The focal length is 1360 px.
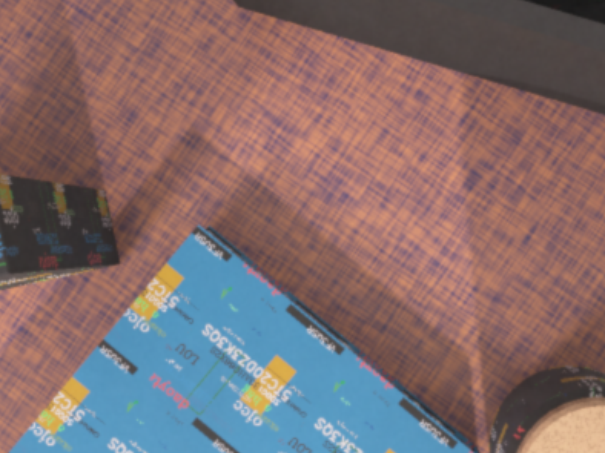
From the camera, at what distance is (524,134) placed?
25.35 inches

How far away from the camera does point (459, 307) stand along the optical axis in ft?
2.119

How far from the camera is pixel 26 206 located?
0.521m

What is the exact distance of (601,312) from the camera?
640 mm

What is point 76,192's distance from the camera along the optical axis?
1.973 ft

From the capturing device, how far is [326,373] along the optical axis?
2.028ft

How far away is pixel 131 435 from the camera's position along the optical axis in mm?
625
